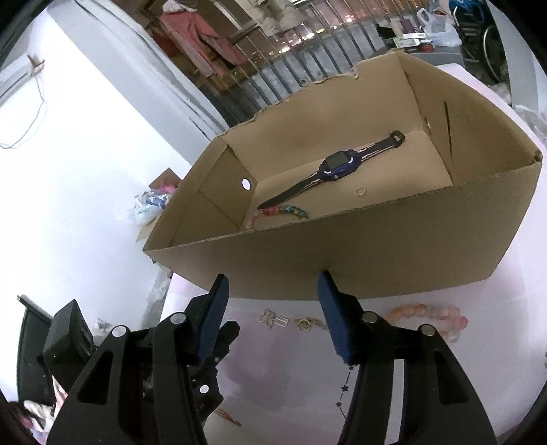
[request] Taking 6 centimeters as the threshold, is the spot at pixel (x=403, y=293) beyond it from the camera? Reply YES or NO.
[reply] YES
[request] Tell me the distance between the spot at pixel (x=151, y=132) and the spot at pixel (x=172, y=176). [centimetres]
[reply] 35.6 centimeters
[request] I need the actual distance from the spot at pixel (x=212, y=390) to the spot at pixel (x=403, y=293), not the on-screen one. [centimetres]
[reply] 15.3 centimeters
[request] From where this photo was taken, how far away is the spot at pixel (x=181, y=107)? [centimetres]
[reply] 114.1 centimeters
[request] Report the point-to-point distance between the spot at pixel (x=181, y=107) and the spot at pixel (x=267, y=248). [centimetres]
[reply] 143.0 centimeters
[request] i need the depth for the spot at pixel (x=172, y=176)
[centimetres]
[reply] 131.6 centimeters
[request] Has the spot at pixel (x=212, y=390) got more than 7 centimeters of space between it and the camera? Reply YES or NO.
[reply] YES
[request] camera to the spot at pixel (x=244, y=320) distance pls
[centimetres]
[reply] 21.2 centimeters
